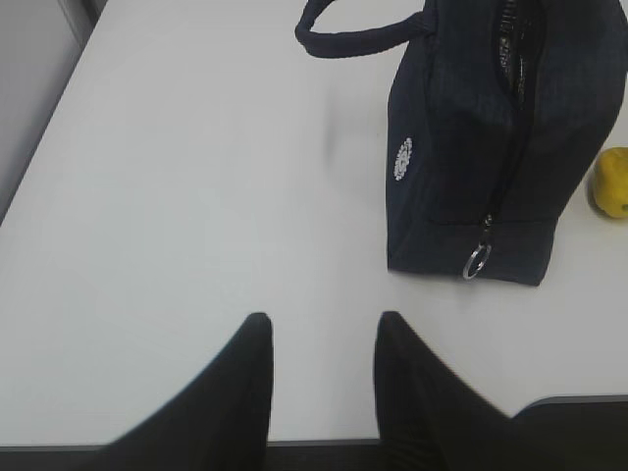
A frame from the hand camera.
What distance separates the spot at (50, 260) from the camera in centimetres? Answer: about 44.9 centimetres
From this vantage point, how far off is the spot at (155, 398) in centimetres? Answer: about 36.2 centimetres
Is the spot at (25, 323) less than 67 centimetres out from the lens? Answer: yep
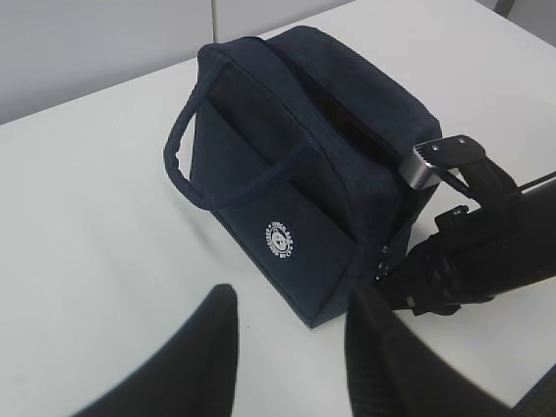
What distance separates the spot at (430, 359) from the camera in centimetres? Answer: about 8.6 centimetres
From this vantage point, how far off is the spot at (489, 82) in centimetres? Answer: about 69.6 centimetres
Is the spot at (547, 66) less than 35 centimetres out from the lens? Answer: nope
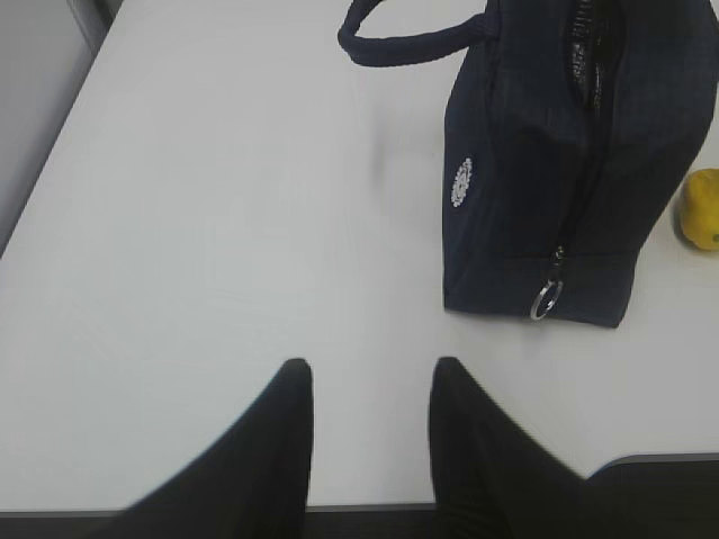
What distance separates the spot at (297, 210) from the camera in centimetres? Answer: about 48.5 centimetres
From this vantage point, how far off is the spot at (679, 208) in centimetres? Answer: about 45.4 centimetres
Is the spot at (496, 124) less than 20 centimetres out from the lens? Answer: nope
